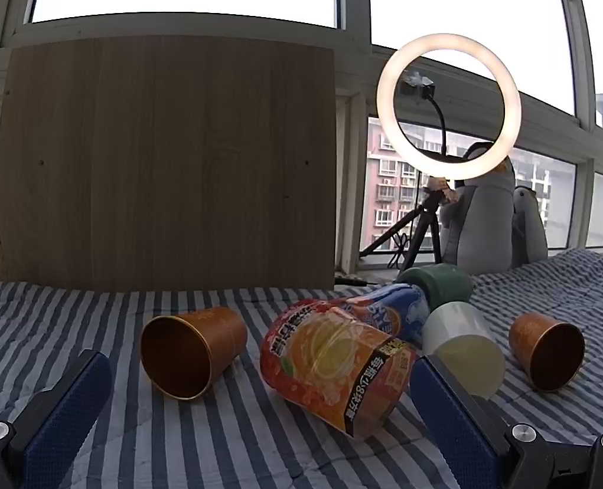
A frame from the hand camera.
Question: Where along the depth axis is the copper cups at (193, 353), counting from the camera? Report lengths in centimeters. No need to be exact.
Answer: 31 cm

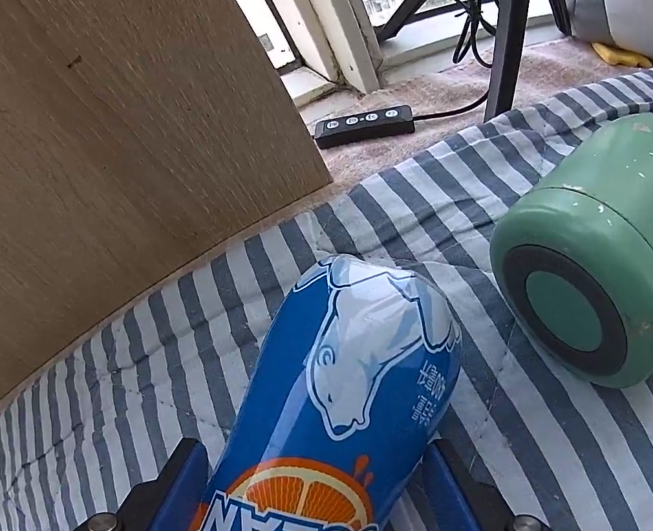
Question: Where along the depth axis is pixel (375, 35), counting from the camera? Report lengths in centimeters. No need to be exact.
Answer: 29 cm

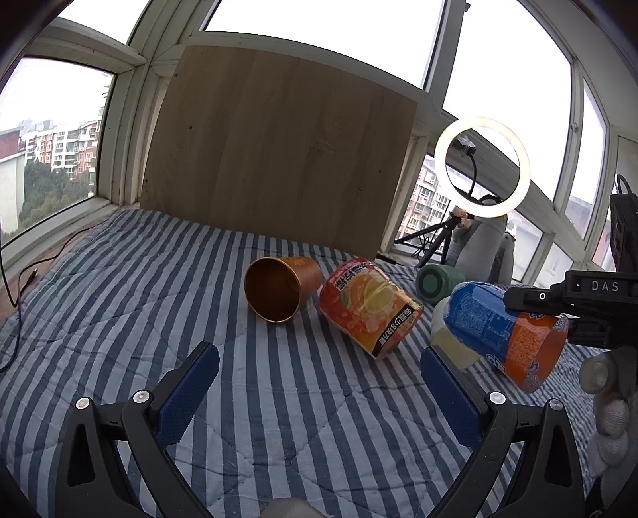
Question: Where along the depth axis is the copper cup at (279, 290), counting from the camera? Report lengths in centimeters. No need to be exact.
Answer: 30 cm

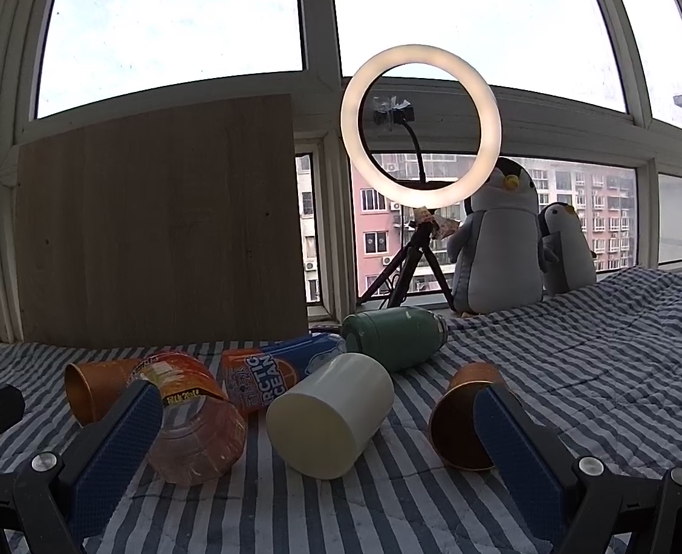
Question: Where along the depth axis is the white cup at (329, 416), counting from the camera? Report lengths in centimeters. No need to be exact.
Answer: 23 cm

